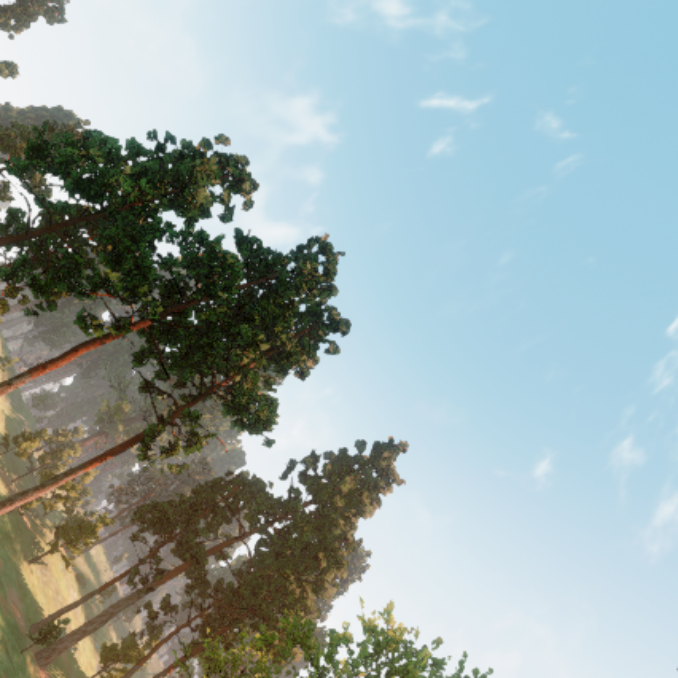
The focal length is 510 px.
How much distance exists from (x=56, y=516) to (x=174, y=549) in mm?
35854

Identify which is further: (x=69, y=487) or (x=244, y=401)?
(x=69, y=487)

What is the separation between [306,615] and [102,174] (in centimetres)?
4247

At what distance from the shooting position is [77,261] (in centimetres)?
3133

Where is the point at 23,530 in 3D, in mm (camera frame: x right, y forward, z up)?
(-34808, 55212, -21302)

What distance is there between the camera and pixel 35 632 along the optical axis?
4415 cm

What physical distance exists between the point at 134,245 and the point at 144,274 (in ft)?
12.6

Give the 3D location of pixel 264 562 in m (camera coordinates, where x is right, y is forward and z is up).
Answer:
(-7.28, 48.37, -22.10)

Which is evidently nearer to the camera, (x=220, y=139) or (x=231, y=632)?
(x=220, y=139)

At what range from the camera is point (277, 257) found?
145 ft

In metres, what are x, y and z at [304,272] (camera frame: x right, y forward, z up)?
(-2.91, 44.49, 5.46)

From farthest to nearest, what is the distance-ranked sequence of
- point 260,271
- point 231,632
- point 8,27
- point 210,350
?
point 8,27 → point 231,632 → point 260,271 → point 210,350

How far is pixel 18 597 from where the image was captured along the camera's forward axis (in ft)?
147

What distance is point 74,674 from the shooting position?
49.0m

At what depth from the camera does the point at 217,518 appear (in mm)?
55083

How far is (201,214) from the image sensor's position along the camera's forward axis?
42709 mm

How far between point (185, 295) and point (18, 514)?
1450 inches

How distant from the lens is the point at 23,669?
3656 cm

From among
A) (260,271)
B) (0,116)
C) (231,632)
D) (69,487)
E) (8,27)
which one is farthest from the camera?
(0,116)

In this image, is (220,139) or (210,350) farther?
(220,139)

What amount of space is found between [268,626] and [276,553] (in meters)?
6.81

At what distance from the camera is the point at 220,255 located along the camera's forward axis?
35.7 meters

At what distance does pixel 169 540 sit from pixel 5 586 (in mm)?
14237
